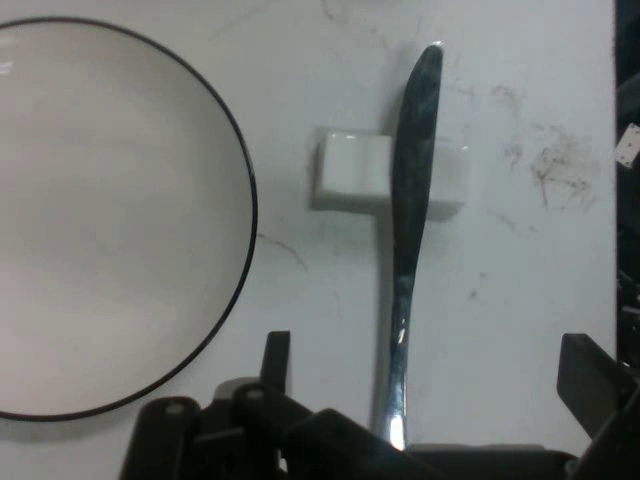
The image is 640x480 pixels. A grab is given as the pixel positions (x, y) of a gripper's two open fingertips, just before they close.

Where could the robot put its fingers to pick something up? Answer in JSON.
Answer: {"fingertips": [[306, 151], [478, 188]]}

